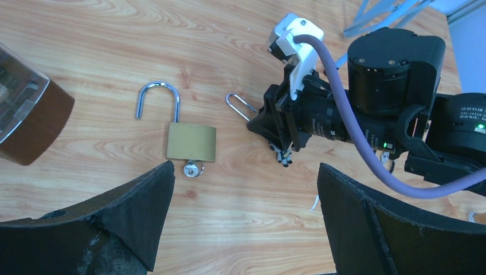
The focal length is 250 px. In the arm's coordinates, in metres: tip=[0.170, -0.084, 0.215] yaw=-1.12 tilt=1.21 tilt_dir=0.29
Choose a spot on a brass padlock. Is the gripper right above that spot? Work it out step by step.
Brass padlock: pixel (191, 142)
Where the gripper would land: (184, 192)
Error right in the picture: about 0.002 m
Error up in the picture: about 0.064 m
Picture right, in the arm's axes = (cos(yaw), sin(yaw)) = (cos(-1.12), sin(-1.12)) = (0.436, -0.900)
Picture up, in the arm's axes = (-sin(yaw), cos(yaw)) = (0.900, 0.436)
Move = error right * picture right + error up * picture up = 0.002 * (0.436, -0.900) + 0.064 * (0.900, 0.436) = (0.058, 0.026) m
Target = tip + move = (0.170, -0.084) + (0.058, 0.026) = (0.228, -0.058) m
Length of the move = sqrt(0.058^2 + 0.026^2) = 0.064 m
Lined up (within 0.02 m)? 0.064 >= 0.02, so no
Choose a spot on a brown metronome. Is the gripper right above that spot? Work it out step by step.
Brown metronome: pixel (36, 103)
Where the gripper would land: (184, 192)
Error right in the picture: about -0.157 m
Error up in the picture: about 0.073 m
Picture right, in the arm's axes = (cos(yaw), sin(yaw)) = (cos(-1.12), sin(-1.12)) = (0.436, -0.900)
Picture up, in the arm's axes = (-sin(yaw), cos(yaw)) = (0.900, 0.436)
Move = error right * picture right + error up * picture up = -0.157 * (0.436, -0.900) + 0.073 * (0.900, 0.436) = (-0.003, 0.173) m
Target = tip + move = (0.170, -0.084) + (-0.003, 0.173) = (0.167, 0.089) m
Length of the move = sqrt((-0.003)^2 + 0.173^2) = 0.173 m
Lined up (within 0.02 m)? 0.173 >= 0.02, so no
